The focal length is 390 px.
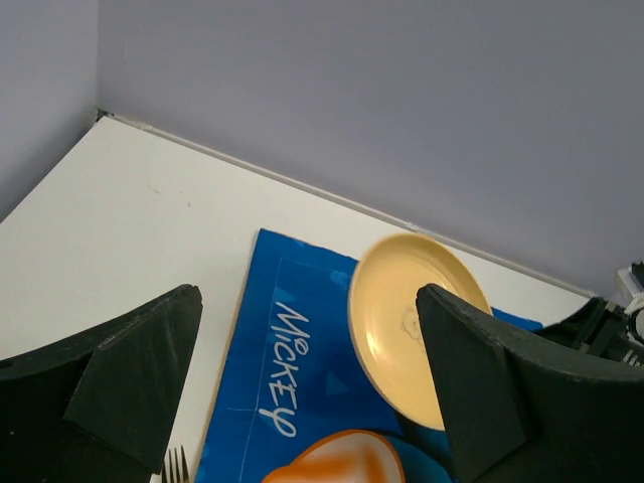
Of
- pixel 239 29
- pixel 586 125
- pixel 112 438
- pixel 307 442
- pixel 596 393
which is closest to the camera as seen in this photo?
pixel 596 393

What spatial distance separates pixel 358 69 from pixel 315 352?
427mm

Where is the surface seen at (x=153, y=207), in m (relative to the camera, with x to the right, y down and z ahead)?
(-0.244, -0.056, 0.559)

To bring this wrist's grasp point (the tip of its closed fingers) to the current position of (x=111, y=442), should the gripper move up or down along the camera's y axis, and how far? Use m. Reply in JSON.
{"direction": "down", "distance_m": 0.028}

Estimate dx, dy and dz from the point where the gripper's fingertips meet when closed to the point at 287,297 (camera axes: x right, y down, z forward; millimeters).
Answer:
(-46, 53, 397)

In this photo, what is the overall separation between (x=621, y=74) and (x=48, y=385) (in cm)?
78.2

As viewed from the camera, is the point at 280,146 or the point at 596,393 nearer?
the point at 596,393

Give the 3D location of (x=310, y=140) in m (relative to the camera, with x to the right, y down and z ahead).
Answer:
(-0.026, -0.189, 0.695)

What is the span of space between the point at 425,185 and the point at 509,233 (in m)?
0.231

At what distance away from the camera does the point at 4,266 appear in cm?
41.9

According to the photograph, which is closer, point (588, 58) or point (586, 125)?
point (588, 58)

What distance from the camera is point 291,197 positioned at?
705 millimetres

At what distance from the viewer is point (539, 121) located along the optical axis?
652 millimetres

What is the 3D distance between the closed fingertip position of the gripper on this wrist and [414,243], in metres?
0.289

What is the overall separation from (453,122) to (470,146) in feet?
0.196

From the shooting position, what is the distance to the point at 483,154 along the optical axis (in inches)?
27.56

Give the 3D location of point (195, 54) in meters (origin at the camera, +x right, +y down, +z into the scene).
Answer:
(-0.199, -0.297, 0.602)

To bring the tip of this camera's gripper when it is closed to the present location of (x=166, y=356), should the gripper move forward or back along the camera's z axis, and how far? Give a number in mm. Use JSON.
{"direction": "back", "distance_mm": 31}

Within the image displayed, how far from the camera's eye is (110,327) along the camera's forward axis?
3.89 inches

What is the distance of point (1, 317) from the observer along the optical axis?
0.386m

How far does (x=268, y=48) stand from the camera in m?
0.592

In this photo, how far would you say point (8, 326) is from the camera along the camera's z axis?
0.383 m

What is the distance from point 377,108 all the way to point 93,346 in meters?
0.632

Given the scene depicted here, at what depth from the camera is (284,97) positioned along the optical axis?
0.643m

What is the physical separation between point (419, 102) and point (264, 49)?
0.258 meters

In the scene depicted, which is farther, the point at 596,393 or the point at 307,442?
the point at 307,442

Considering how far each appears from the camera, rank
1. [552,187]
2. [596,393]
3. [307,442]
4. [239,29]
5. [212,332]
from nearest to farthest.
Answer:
[596,393], [307,442], [212,332], [239,29], [552,187]
